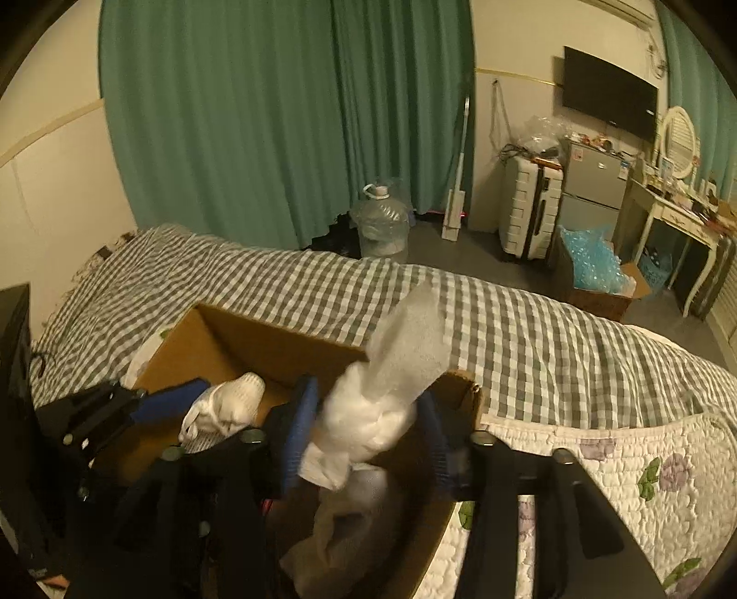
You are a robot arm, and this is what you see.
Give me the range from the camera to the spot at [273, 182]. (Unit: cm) 126.5
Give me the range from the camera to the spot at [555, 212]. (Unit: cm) 123.8
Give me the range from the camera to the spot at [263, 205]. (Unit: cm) 124.5
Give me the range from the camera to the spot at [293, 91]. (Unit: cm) 115.8
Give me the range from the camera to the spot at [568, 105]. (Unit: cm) 103.5
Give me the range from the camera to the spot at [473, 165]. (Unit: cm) 161.3
